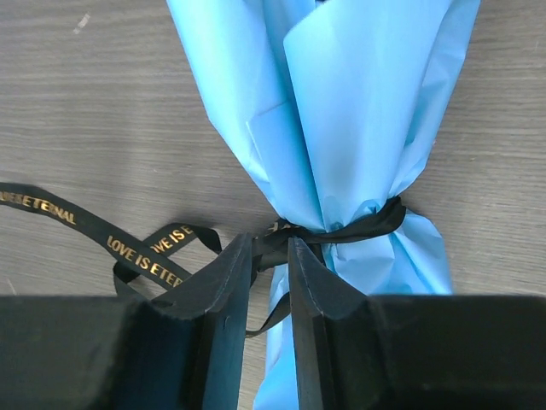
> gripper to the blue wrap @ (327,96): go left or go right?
right
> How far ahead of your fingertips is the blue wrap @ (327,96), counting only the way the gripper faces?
0.055 meters
